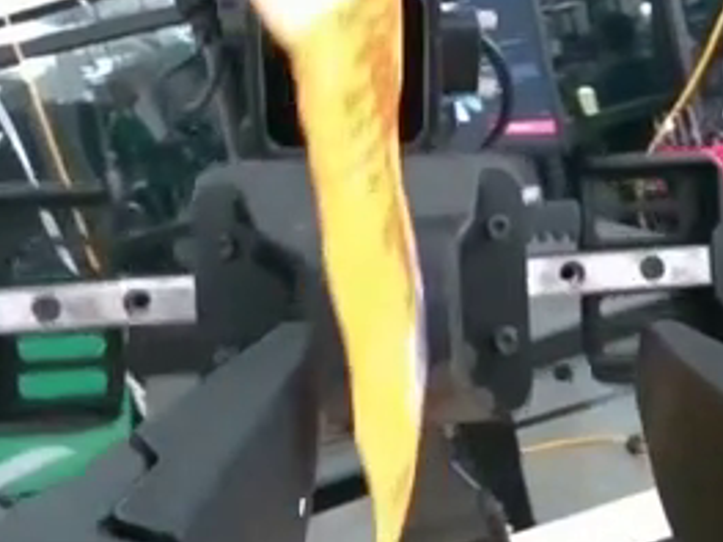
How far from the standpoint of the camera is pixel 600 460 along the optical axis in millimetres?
2781

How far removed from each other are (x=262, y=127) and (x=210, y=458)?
0.222m

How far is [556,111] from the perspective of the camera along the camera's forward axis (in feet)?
3.417

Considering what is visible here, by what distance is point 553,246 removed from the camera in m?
0.221

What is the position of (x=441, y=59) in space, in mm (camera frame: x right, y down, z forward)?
(21, -55, 225)

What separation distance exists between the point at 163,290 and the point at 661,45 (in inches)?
159.19

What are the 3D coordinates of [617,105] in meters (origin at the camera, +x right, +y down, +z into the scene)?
(1.148, -0.740, 3.873)

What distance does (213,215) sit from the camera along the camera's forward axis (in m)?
0.196

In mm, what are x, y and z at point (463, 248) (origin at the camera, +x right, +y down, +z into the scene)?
(23, -5, 198)

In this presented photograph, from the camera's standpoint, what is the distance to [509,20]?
1026 mm

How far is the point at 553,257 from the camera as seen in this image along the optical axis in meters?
0.215

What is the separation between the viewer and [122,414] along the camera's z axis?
22.1 centimetres

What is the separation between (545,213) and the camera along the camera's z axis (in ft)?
0.730

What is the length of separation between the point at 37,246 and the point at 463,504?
0.512 meters

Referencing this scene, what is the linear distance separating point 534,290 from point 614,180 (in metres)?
0.039

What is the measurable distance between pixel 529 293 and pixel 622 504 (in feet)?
2.466

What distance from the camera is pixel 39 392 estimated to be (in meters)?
0.217
